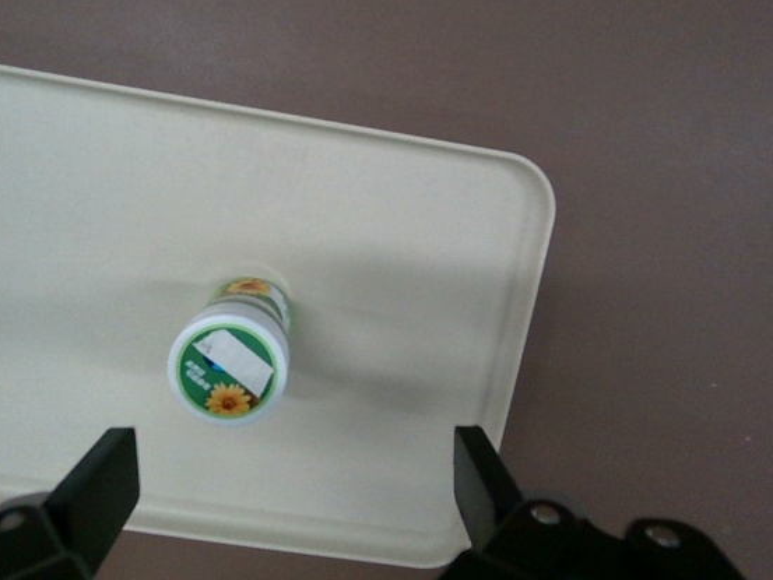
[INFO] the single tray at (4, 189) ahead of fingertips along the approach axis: 6.4 in
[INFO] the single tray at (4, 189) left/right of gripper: left
